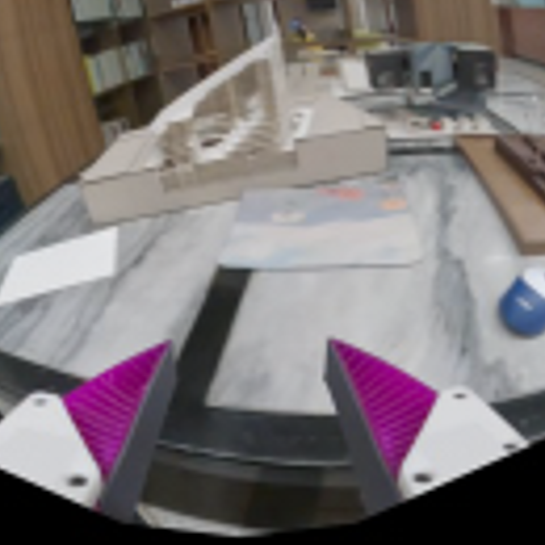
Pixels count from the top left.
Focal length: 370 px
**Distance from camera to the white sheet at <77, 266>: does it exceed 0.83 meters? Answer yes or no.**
no

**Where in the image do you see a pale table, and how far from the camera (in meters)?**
<253, 324>, 0.375 meters

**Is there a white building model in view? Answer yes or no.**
yes

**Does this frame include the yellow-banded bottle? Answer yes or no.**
no

